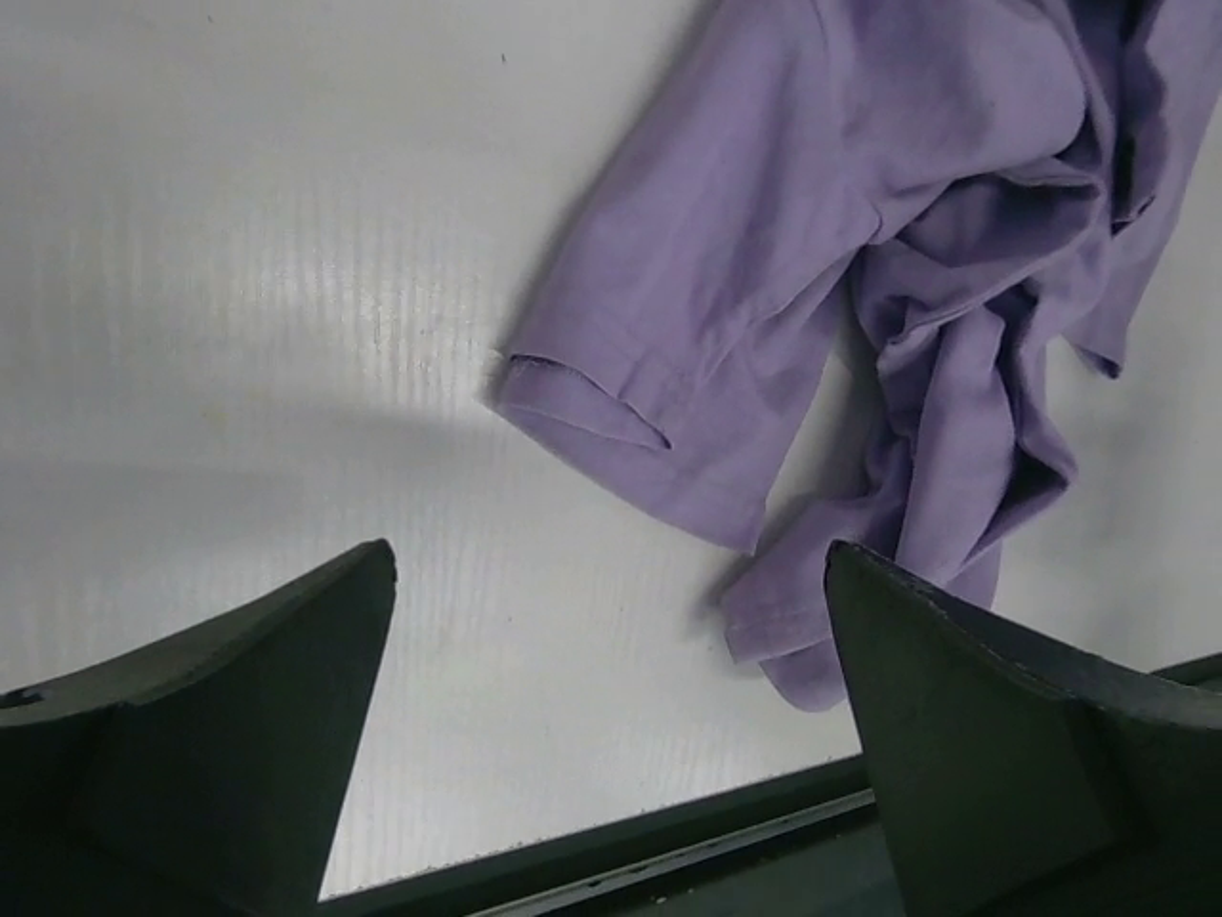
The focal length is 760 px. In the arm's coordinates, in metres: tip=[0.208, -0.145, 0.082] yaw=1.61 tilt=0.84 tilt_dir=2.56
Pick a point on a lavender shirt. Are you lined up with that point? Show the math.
Lavender shirt: at (951, 172)
Spot straight below the gripper: (454, 489)
Error right in the picture ≈ 0.145 m
Error up in the picture ≈ 0.089 m
Picture right, in the arm's axes = (cos(yaw), sin(yaw)) = (cos(1.61), sin(1.61)) = (-0.039, 0.999)
Picture up, in the arm's axes = (-sin(yaw), cos(yaw)) = (-0.999, -0.039)
Move = error right * picture right + error up * picture up = 0.145 * (-0.039, 0.999) + 0.089 * (-0.999, -0.039) = (-0.095, 0.141) m
Goal = tip + move = (0.208, -0.145) + (-0.095, 0.141) = (0.113, -0.004) m
Length of the move = sqrt((-0.095)^2 + 0.141^2) = 0.170 m
Lined up (within 0.02 m)? 0.170 >= 0.02, so no
